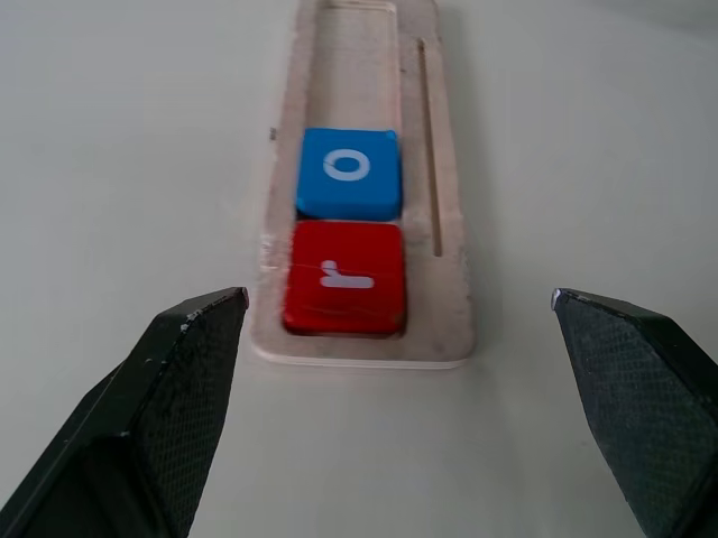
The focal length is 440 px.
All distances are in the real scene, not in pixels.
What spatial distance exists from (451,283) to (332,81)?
0.314 ft

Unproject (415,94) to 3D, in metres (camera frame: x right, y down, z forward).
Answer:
(0.021, -0.067, 0.166)

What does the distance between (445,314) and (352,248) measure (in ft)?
0.104

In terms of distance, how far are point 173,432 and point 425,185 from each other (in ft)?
0.355

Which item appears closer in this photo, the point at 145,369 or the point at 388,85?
the point at 145,369

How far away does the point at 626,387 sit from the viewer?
7.5 cm

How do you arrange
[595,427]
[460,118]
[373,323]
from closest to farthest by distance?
[595,427] < [373,323] < [460,118]

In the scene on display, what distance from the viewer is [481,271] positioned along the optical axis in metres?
0.134

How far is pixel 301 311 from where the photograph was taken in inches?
4.54

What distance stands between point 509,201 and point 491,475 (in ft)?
0.280

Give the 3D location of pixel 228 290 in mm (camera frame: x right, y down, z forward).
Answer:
(-28, 4, 95)

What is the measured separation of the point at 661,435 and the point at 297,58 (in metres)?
0.168

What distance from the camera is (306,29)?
18.4 centimetres

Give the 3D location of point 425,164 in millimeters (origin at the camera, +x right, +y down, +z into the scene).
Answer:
(23, -36, 150)

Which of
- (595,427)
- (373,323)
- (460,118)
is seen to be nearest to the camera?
(595,427)

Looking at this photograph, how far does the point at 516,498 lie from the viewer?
0.331ft

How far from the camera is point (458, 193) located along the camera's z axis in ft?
0.479

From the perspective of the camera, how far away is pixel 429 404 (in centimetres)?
11.4

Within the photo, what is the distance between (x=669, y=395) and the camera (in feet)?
0.212

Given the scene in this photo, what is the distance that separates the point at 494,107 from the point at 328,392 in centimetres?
12.4

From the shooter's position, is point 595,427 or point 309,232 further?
point 309,232

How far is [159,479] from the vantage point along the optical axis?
2.41 inches

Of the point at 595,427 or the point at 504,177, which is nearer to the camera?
the point at 595,427
